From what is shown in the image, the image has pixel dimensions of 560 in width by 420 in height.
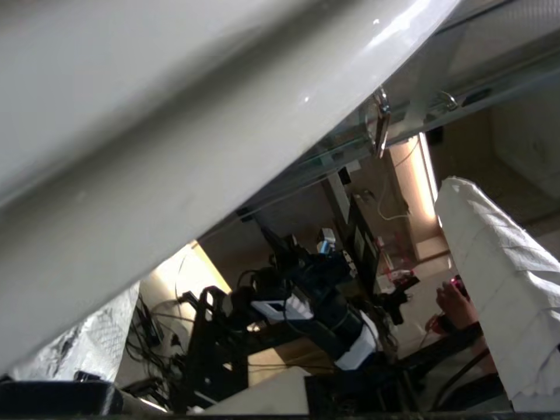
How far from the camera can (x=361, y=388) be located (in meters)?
0.501

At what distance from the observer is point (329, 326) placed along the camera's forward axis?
0.774 metres

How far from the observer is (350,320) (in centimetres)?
79.5

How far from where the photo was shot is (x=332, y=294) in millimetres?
760

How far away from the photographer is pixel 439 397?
1.456 feet

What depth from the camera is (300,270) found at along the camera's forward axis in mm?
739

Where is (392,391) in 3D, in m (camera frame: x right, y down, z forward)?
(0.144, 0.233, 0.487)

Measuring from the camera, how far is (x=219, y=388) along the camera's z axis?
69.6cm

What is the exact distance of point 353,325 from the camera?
31.56 inches

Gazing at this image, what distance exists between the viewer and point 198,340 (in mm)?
749
